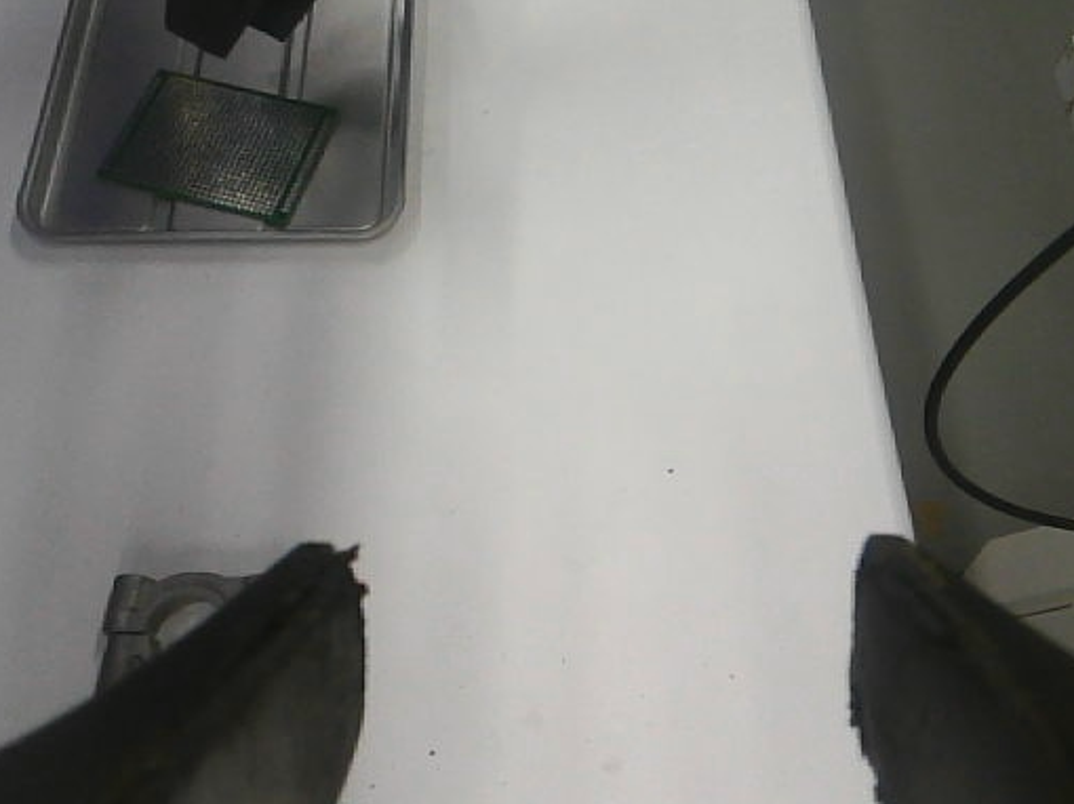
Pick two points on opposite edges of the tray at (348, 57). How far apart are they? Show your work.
True size ~ 14.3 cm
Opposite edges: (51, 76), (409, 76)
Apparent size = 409 - 51 = 358 px
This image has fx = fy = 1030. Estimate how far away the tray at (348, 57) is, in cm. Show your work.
Distance = focal length * true size / apparent size = 1030 * 14.3 / 358 = 41.1 cm
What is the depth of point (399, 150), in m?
0.419
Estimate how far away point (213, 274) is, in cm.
39.2
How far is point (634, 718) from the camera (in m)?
0.326
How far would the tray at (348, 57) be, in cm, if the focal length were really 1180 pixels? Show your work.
Distance = focal length * true size / apparent size = 1180 * 14.3 / 358 = 47.1 cm
